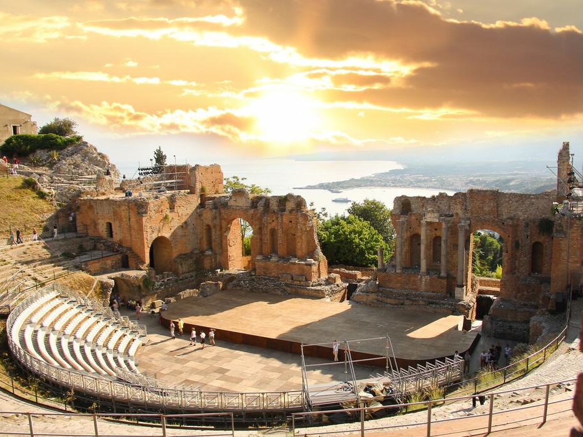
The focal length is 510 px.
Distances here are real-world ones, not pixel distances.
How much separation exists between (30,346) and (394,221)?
54.2 feet

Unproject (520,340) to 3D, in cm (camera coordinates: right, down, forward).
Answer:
(915, 488, 1992)

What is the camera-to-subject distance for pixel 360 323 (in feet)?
71.4

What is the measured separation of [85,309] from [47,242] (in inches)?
349

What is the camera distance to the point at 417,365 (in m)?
16.0

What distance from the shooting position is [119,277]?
86.6 ft

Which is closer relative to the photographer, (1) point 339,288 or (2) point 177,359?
(2) point 177,359

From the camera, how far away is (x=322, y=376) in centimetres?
1752

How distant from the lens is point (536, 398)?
1037cm

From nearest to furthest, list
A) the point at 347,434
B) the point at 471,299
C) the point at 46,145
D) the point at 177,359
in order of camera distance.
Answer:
the point at 347,434
the point at 177,359
the point at 471,299
the point at 46,145

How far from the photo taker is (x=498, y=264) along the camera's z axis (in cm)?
5390

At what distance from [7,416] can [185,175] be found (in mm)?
22195

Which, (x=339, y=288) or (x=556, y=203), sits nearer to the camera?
(x=556, y=203)

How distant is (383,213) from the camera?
150 ft

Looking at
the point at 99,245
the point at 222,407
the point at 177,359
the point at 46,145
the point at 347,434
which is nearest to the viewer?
the point at 347,434

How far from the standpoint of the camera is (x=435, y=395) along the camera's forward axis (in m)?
13.6

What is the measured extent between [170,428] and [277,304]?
42.8ft

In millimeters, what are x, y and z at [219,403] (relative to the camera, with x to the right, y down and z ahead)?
(-2008, 5192, 14291)

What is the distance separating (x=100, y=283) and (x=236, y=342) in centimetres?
843

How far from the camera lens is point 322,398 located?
13822 mm

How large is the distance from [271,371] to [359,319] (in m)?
5.60

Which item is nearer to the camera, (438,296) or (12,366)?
(12,366)

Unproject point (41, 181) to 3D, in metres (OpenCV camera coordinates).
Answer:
(-16.34, -2.43, 33.79)
